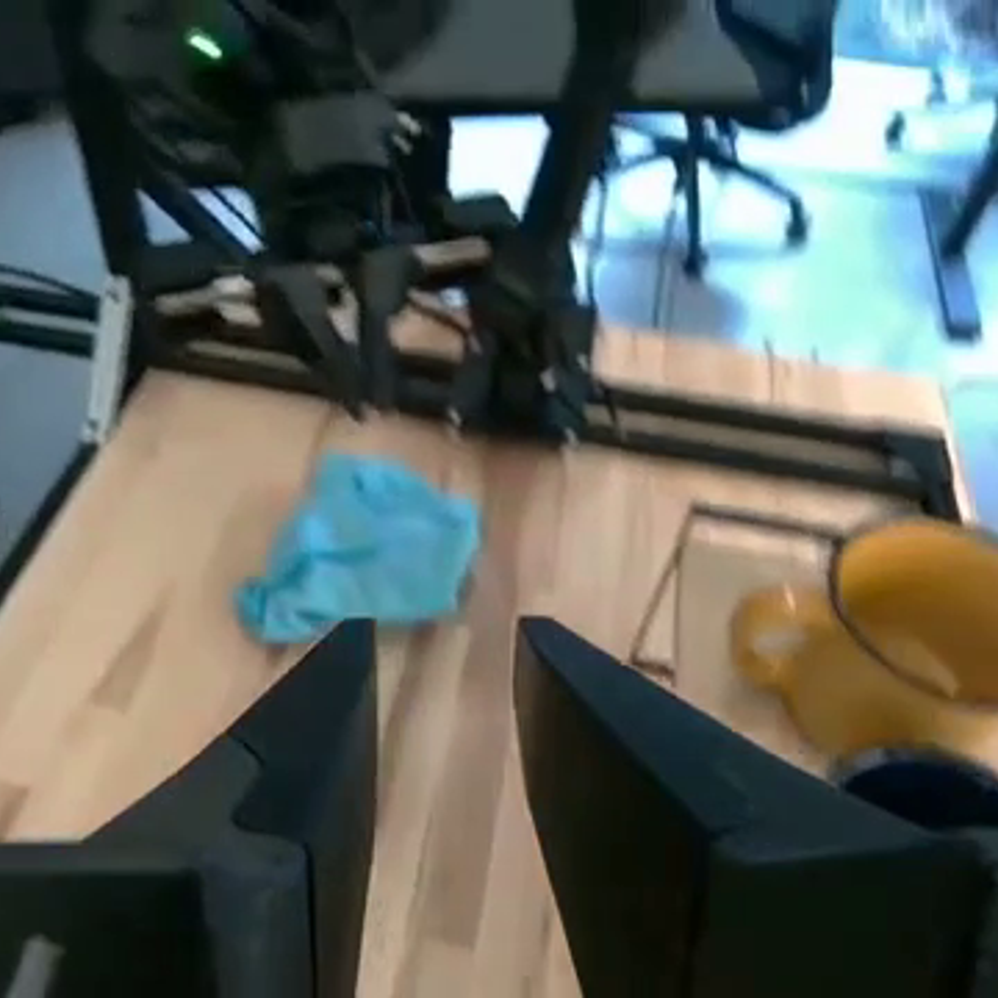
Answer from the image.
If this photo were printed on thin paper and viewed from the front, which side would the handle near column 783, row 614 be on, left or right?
Right
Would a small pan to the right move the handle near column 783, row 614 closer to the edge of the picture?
No
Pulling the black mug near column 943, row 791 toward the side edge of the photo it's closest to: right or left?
Right
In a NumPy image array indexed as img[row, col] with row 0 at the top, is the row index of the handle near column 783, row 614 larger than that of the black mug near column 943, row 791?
No
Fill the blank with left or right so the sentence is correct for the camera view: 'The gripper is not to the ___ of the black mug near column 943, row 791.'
Right
